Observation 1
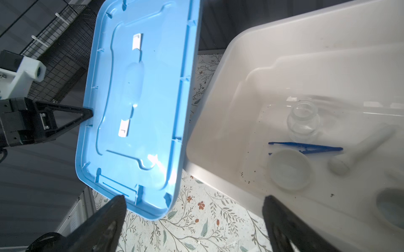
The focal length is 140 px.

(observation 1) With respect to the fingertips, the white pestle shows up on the right side of the frame.
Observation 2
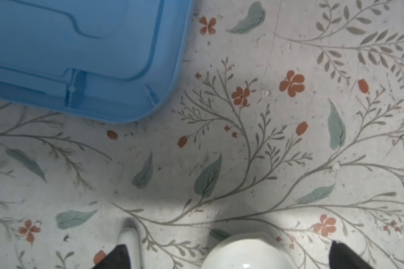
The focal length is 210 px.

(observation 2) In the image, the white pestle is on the left.
